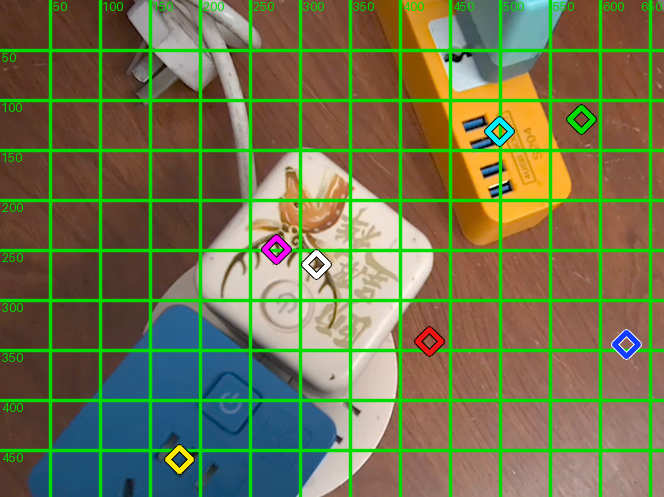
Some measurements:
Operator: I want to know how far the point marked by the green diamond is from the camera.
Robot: 27 cm
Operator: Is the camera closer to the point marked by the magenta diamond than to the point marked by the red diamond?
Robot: Yes
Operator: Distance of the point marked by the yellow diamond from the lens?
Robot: 14 cm
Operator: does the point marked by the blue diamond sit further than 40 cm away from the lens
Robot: No
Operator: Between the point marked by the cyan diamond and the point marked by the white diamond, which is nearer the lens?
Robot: The point marked by the white diamond
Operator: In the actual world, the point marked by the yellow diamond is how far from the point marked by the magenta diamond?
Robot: 6 cm
